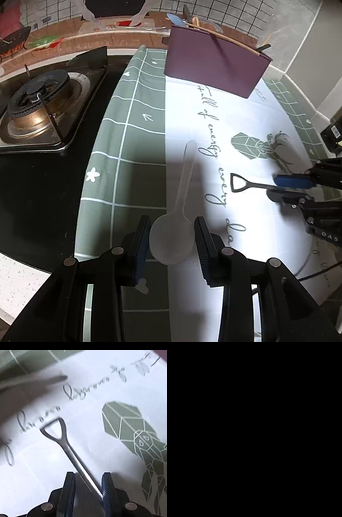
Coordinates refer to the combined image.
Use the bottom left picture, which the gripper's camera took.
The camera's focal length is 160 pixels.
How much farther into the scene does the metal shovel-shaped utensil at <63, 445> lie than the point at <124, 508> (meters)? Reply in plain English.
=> I'd say 0.069 m.
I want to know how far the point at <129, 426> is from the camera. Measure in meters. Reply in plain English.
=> Its depth is about 0.155 m.
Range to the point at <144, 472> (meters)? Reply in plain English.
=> Close to 0.135 m.
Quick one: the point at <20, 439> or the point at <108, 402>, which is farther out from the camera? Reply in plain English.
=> That would be the point at <108, 402>.
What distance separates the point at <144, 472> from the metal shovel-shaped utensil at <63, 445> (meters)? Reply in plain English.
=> ~0.080 m
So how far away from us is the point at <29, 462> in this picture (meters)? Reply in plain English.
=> Roughly 0.135 m.
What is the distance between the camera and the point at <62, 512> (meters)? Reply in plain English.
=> 0.072 m from the camera.
